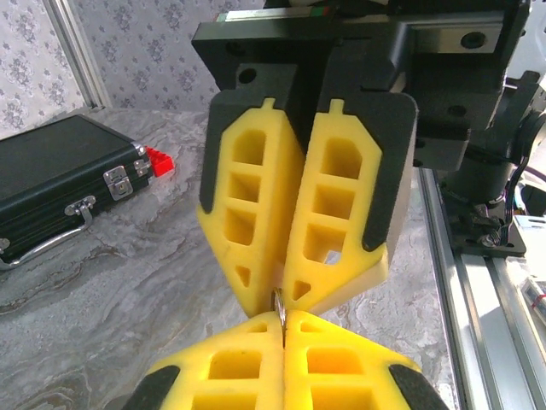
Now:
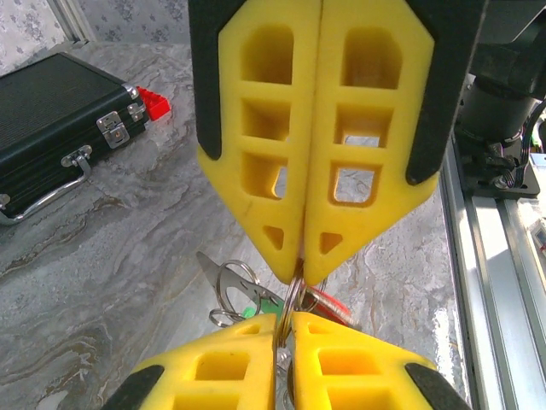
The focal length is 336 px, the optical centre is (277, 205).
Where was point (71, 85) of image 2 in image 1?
[84, 142]
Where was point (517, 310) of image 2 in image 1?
[513, 370]
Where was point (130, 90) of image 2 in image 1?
[138, 148]
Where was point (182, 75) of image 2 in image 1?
[187, 138]
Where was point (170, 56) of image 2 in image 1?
[178, 121]
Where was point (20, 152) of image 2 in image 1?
[28, 199]
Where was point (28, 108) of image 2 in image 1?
[41, 160]
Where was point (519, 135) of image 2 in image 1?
[502, 197]
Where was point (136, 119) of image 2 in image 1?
[140, 174]
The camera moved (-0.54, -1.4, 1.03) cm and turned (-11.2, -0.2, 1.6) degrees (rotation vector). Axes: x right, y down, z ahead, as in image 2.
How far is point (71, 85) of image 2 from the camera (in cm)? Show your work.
Same point in image 1: (84, 142)
Lens distortion: small
With the camera's turn undone = (84, 142) rotated by (11.2, 0.2, -1.6) degrees = (72, 77)
Disparity in y = 77 − 85 = -8 px, too small to triangulate
Depth by eye ≈ 41.2 cm
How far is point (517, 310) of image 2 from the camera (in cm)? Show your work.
Same point in image 1: (513, 370)
Lens distortion: small
With the camera's turn undone = (513, 370) rotated by (11.2, 0.2, -1.6) degrees = (502, 289)
Disparity in y = 289 − 310 = -21 px
Pixels from centre = 289 − 205 = 84 px
Depth = (focal length × move down − pixels from centre × move ahead) / disparity = (336 × (-1.4) − 84 × 1.03) / (-21) = (-470.4 − 86.52) / (-21) = -556.92 / (-21) = 26.5 cm
